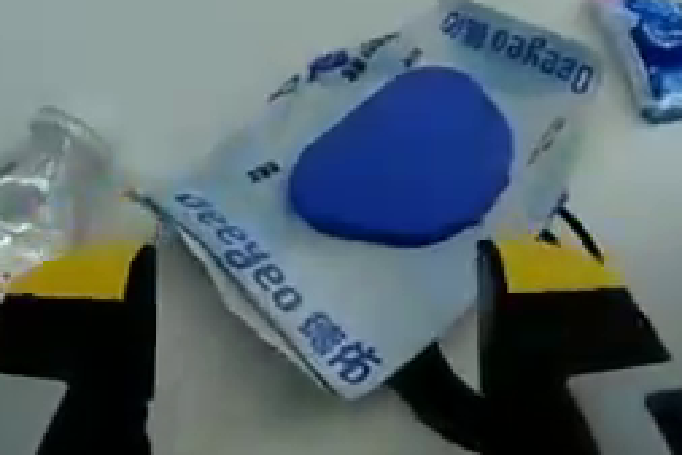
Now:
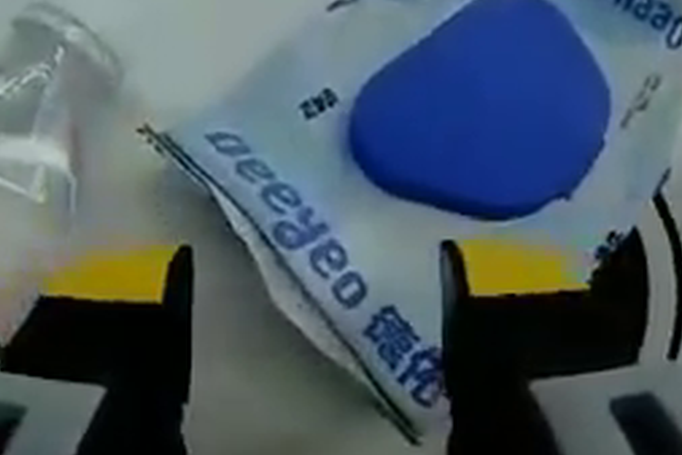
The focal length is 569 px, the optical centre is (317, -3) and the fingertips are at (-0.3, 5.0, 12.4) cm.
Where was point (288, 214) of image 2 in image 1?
[236, 245]
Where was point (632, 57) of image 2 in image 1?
[538, 106]
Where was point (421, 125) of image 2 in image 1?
[350, 179]
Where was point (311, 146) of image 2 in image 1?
[258, 201]
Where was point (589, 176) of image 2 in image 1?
[496, 205]
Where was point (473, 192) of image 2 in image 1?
[393, 226]
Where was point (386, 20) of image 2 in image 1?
[319, 103]
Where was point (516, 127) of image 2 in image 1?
[427, 174]
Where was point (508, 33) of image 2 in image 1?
[424, 101]
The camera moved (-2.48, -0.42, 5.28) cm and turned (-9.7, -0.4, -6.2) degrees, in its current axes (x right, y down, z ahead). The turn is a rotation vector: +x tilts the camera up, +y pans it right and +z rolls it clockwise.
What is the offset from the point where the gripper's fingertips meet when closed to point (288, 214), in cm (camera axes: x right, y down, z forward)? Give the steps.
Match in image 1: (236, 245)
Lens distortion: too large to triangulate
Estimated depth: about 13.0 cm
Right of the camera: about -0.7 cm
Down from the camera: about 5.2 cm
From the fingertips = (right, down, depth) - fingertips = (-0.7, 5.2, 13.0) - (-0.3, 5.0, 12.4) = (-0.4, 0.2, 0.6) cm
Between the fingers? maybe
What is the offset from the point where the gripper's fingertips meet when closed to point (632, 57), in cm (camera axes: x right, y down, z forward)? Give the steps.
Match in image 1: (538, 106)
Lens distortion: too large to triangulate
Estimated depth: about 20.7 cm
Right of the camera: about 12.9 cm
Down from the camera: about 2.5 cm
From the fingertips = (right, down, depth) - fingertips = (12.9, 2.5, 20.7) - (-0.3, 5.0, 12.4) = (13.2, -2.5, 8.3) cm
Between the fingers? no
